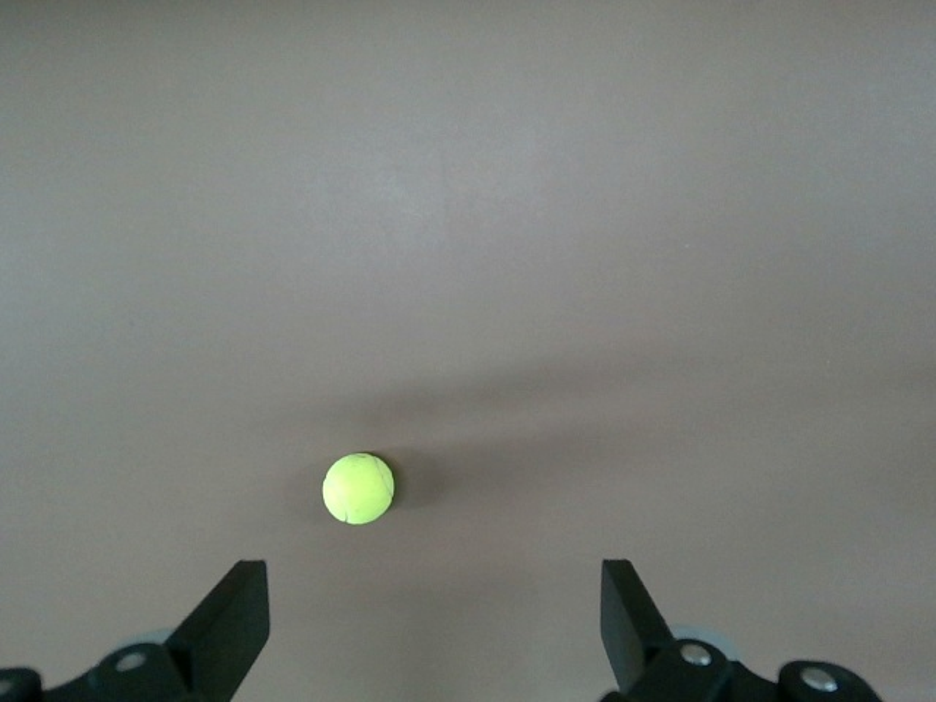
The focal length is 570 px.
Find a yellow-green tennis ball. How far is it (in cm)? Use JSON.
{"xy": [359, 481], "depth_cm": 52.2}
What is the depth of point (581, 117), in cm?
52.7
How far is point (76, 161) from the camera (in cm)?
52.4
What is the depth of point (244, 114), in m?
0.522
